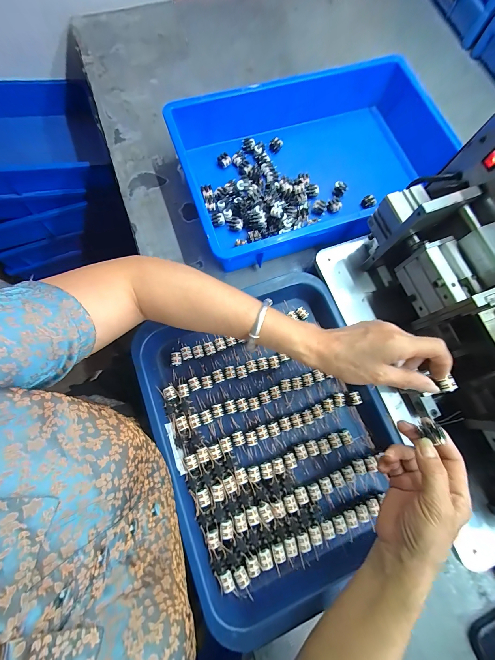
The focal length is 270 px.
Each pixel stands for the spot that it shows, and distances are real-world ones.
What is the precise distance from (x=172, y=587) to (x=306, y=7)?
0.935 meters

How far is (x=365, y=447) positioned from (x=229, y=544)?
217 mm

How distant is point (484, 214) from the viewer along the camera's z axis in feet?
0.965

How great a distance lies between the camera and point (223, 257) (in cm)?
35.8

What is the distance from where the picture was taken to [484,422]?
0.983 feet

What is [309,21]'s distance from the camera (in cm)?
53.9

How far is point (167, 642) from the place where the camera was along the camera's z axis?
0.180 metres

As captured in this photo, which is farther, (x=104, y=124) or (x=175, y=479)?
(x=104, y=124)

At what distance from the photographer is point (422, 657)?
0.322 meters

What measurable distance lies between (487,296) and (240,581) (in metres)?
0.406

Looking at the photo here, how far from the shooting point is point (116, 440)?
0.219 m

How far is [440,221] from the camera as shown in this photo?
307 mm

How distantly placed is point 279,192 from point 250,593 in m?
0.559

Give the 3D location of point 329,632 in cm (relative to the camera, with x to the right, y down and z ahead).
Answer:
(7.7, 28.4, 25.0)

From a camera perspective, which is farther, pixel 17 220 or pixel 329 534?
pixel 17 220

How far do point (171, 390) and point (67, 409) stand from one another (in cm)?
16.6

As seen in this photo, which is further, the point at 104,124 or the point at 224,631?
the point at 104,124

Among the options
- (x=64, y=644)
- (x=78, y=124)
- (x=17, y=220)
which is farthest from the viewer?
(x=78, y=124)

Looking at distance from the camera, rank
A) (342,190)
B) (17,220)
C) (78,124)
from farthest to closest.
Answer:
(78,124) > (17,220) > (342,190)

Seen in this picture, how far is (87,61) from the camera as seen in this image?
55.6 centimetres

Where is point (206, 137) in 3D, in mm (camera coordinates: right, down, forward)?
(-74, -346, 478)

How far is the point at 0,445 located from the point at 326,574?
14.26 inches

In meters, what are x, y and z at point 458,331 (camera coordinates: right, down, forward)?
(0.258, 0.002, 0.326)
